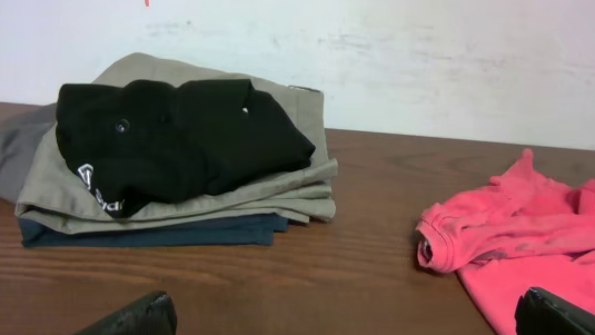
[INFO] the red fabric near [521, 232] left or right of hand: Right.
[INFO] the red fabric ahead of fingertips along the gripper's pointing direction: 11 inches.
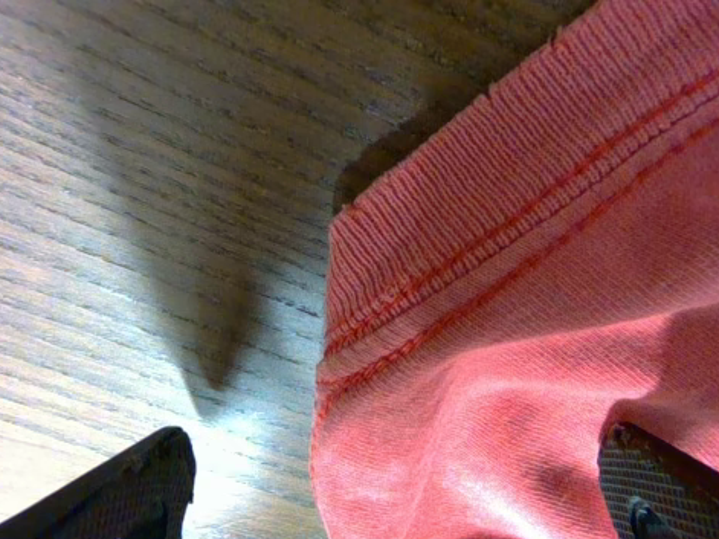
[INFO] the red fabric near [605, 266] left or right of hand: Right.
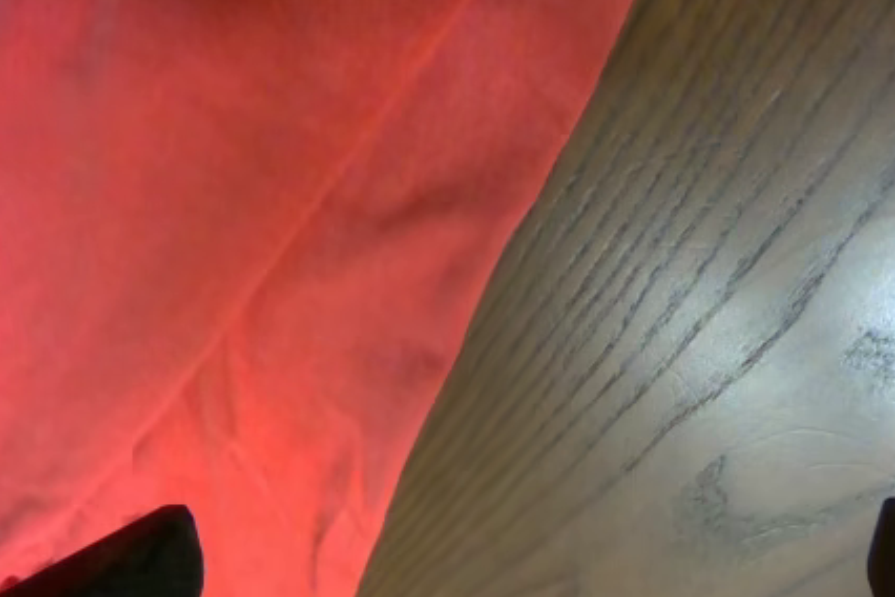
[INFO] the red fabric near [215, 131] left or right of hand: Left.
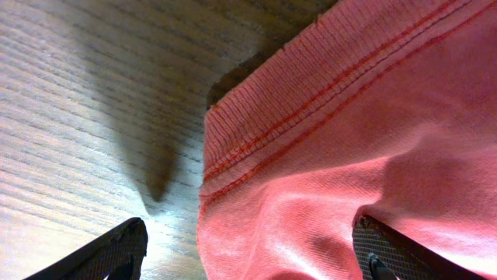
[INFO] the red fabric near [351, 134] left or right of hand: Right.
